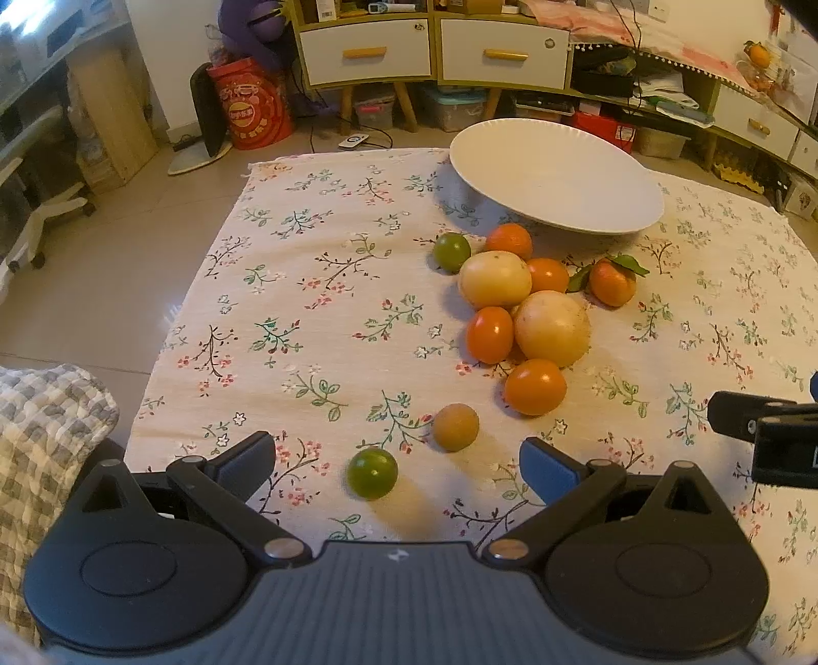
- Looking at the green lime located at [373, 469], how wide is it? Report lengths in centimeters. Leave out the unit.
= 2.6
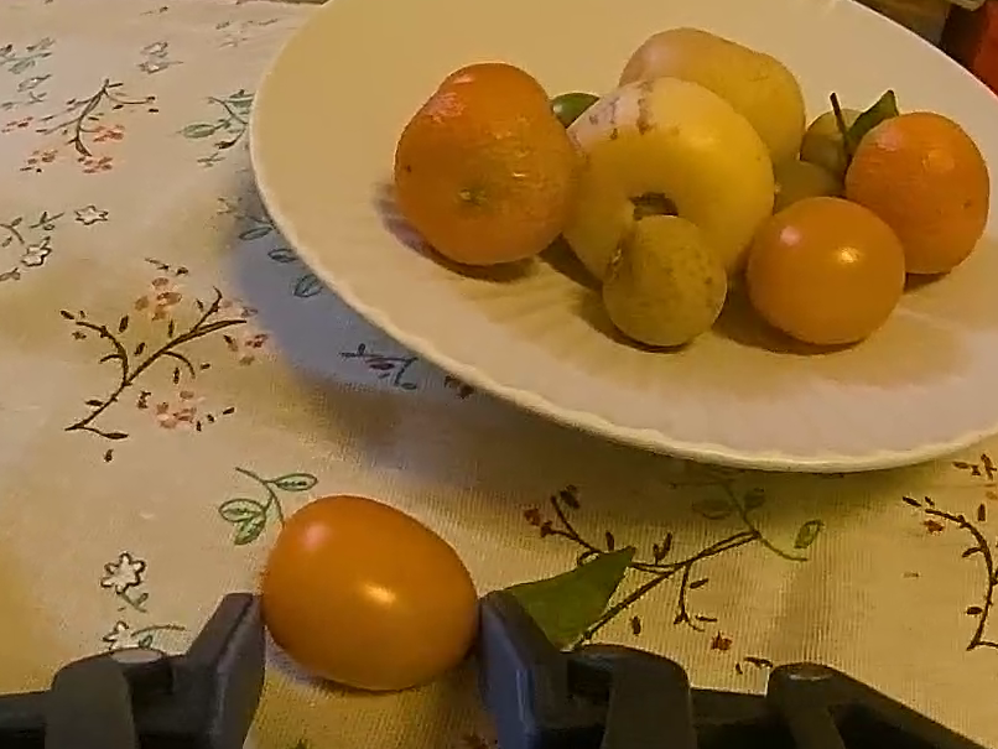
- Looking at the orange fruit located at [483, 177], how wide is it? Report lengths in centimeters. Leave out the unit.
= 3.8
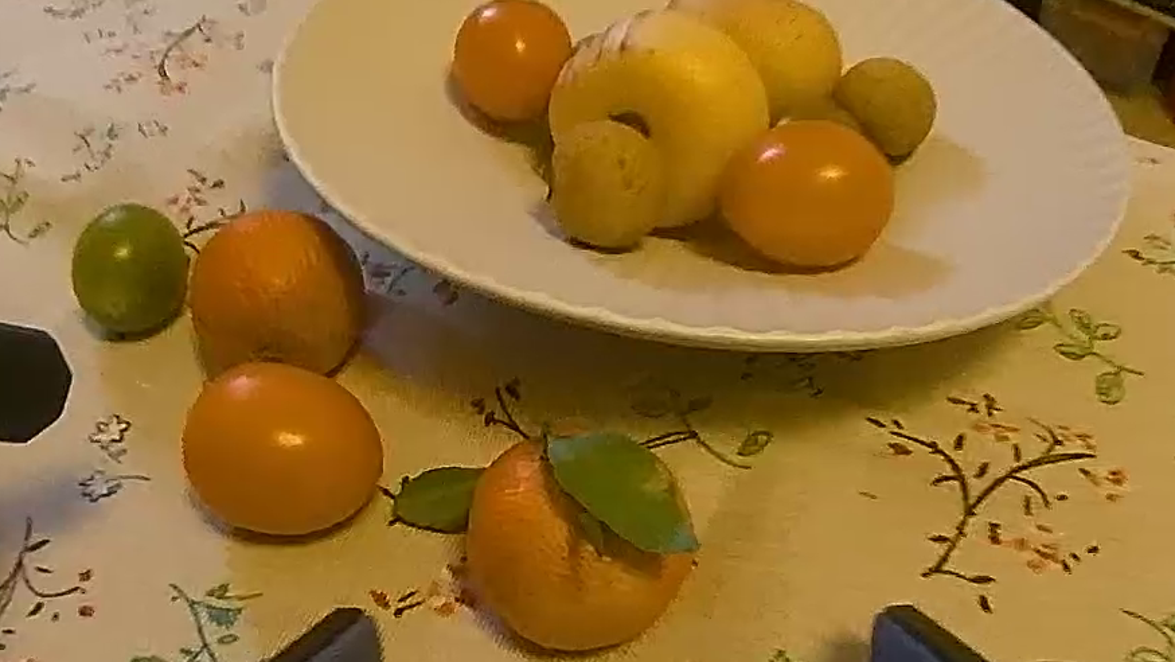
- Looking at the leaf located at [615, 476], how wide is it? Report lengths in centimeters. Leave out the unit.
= 1.4
